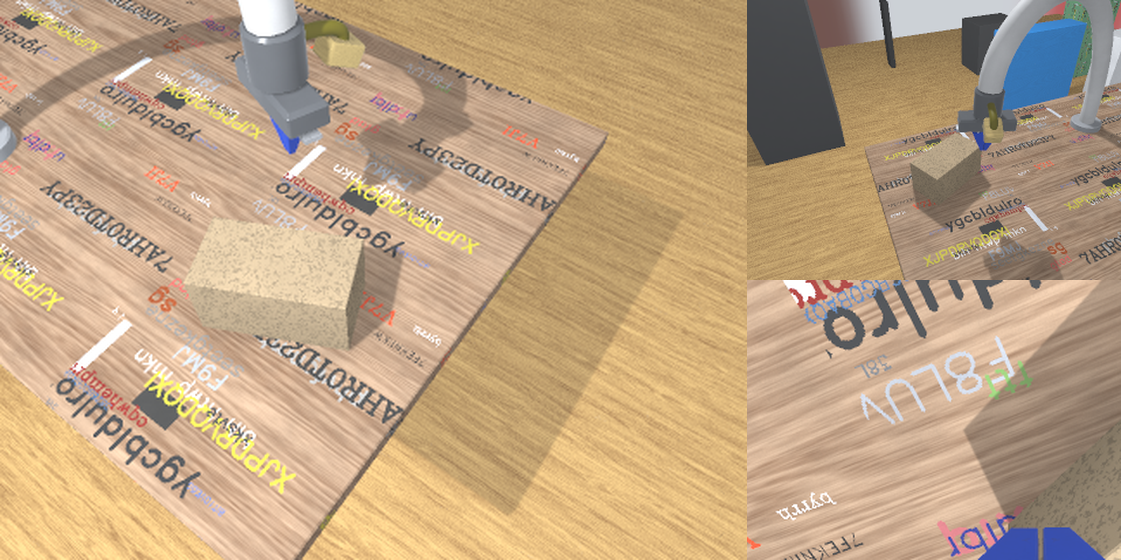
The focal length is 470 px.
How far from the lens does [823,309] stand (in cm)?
23.6

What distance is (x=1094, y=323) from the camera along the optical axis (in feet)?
0.702

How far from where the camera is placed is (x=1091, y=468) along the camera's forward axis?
0.720 feet

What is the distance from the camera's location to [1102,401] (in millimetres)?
227

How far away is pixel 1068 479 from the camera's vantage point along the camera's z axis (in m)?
0.234

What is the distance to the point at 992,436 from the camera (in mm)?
245

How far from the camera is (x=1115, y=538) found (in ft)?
0.537

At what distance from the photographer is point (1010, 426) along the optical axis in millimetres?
241

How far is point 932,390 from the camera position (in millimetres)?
242
